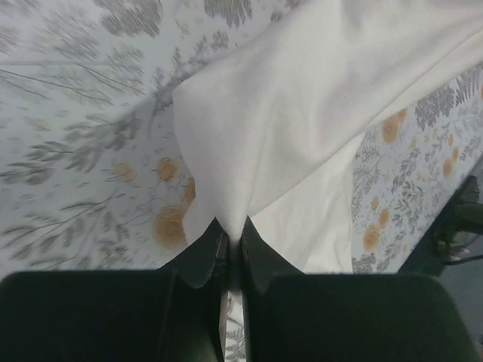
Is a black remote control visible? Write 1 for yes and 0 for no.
0
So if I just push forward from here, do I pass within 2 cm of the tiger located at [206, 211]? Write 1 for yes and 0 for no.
No tiger in view, so I can't say.
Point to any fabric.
[302, 99]
